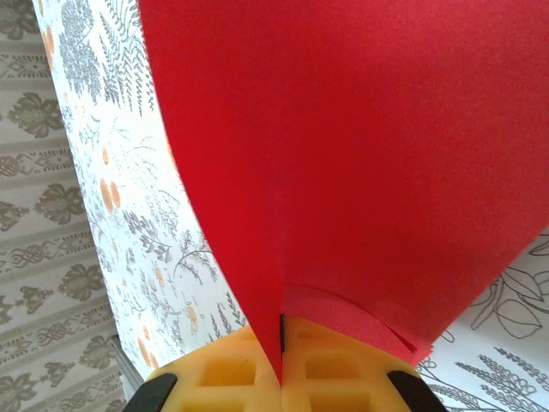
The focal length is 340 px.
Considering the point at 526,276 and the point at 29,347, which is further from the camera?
the point at 29,347

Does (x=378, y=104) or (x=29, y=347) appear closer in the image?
(x=378, y=104)

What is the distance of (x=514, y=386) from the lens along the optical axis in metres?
0.085

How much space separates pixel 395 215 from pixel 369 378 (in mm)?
44

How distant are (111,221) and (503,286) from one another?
38.7 centimetres

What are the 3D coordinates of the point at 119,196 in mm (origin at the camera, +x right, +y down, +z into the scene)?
(-155, -9, 328)

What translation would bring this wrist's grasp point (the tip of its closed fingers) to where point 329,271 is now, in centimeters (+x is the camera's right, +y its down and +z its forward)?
(1.5, -1.5, 1.1)

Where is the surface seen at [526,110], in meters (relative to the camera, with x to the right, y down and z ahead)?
(0.050, -0.019, 0.066)

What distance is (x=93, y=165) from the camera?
383mm

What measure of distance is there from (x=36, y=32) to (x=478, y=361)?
661mm

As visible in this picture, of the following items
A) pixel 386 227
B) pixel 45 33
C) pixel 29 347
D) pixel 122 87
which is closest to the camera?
pixel 386 227

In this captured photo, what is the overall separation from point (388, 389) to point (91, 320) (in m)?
0.673

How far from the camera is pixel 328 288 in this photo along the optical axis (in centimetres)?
10.6

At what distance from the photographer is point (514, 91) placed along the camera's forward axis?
0.218 ft

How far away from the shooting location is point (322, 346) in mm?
72

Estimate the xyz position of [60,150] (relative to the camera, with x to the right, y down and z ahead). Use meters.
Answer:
(-0.352, -0.089, 0.539)

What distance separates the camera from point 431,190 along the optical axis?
0.270ft

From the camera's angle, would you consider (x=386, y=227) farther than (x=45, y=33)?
No

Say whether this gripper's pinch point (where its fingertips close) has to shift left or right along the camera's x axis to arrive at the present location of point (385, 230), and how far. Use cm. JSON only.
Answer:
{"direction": "right", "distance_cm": 2.9}

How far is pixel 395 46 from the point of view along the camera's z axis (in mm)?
76

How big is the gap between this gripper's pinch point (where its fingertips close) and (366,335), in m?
0.029

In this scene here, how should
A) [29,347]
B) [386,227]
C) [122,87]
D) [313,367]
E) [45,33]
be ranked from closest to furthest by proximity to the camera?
[313,367], [386,227], [122,87], [45,33], [29,347]

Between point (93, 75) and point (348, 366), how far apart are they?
0.325 metres

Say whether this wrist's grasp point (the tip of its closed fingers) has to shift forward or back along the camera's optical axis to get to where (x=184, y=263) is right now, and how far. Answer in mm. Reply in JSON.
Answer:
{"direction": "forward", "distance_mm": 145}

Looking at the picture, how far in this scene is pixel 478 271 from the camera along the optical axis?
8.3 cm

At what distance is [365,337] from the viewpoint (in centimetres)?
10.4

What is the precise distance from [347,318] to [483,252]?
4.4cm
